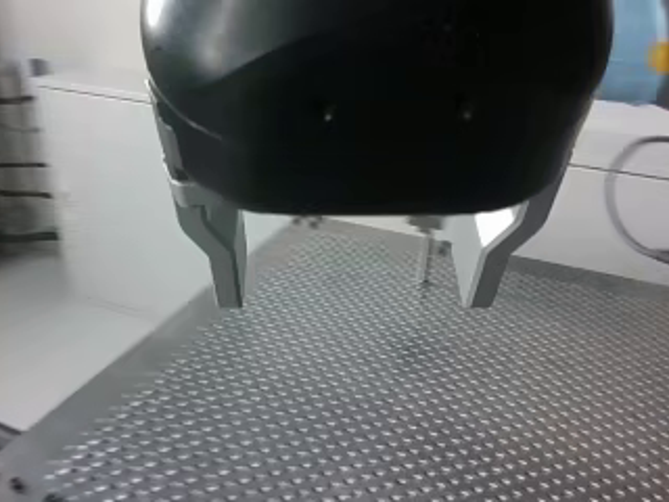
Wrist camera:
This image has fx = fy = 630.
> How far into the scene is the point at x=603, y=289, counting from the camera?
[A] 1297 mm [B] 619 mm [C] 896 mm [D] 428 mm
[C]
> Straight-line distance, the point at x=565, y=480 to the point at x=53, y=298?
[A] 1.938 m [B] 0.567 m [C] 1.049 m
[A]
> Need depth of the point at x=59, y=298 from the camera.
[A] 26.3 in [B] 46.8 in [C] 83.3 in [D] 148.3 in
[C]
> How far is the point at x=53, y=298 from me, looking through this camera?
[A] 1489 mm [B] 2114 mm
[B]
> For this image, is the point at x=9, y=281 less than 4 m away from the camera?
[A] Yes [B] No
[A]
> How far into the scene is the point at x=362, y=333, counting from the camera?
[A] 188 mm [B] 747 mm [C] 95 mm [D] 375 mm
[B]
